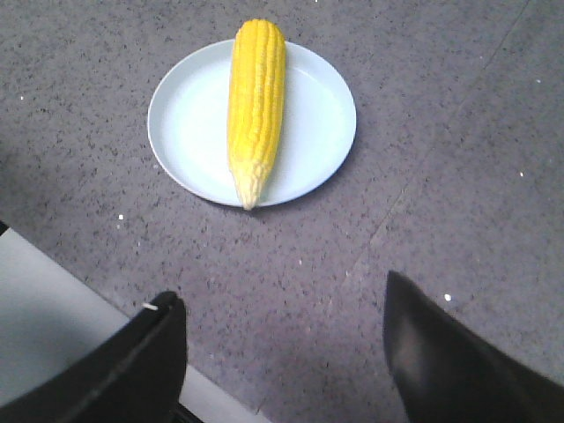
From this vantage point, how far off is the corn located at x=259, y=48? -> around 0.376 m
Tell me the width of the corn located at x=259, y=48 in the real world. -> around 0.044 m
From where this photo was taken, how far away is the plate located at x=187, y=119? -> around 0.402 m
